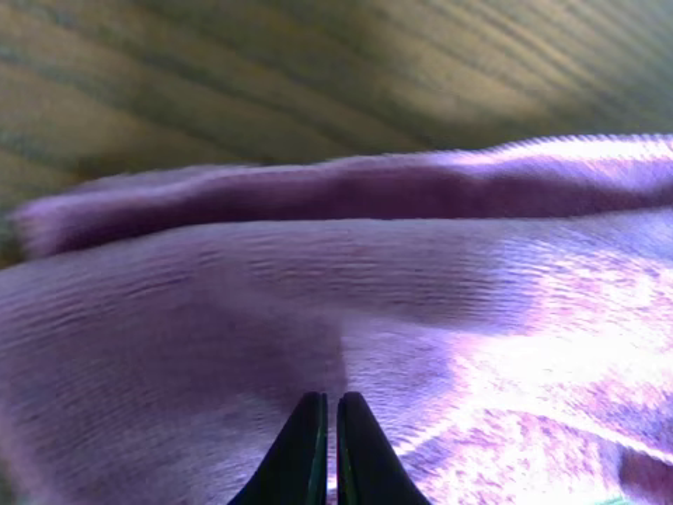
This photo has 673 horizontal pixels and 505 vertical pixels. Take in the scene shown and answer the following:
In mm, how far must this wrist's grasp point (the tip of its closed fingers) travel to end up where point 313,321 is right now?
19

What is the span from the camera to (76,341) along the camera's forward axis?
3.21 inches

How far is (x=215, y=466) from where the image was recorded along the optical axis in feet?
0.31

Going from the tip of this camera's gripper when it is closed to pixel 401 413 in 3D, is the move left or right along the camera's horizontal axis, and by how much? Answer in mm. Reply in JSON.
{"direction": "right", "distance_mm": 19}

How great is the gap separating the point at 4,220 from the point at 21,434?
39 millimetres

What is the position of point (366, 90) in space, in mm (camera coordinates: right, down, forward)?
(8, -41, 115)

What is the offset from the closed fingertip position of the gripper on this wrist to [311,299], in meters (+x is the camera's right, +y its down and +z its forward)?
(-0.003, -0.024, 0.003)

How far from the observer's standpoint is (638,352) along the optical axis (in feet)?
0.48

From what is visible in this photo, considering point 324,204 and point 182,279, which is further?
point 324,204

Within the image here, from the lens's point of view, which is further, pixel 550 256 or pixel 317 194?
pixel 550 256

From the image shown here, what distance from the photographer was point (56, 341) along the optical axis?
0.08 m

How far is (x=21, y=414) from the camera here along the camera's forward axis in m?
0.08

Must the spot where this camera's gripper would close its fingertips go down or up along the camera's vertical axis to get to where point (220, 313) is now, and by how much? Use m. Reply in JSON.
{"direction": "up", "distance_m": 0.022}

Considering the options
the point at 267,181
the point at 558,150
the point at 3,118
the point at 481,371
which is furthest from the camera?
the point at 558,150

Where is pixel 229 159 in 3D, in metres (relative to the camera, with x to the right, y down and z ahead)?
(-0.023, -0.020, 0.099)

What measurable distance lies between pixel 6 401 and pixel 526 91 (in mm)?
156

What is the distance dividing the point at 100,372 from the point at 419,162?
8.7 cm

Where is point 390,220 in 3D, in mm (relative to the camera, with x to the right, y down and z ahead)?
(14, -8, 117)

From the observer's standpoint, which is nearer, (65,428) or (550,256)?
(65,428)

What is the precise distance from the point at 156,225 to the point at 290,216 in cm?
2.9

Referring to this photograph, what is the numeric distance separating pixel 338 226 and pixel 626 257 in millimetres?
97

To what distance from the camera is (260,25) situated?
10.0 cm

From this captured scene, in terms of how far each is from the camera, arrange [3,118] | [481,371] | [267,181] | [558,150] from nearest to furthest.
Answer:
[3,118] → [267,181] → [481,371] → [558,150]

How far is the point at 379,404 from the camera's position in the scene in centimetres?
10.8

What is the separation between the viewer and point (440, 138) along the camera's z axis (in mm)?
129

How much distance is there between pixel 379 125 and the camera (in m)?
0.12
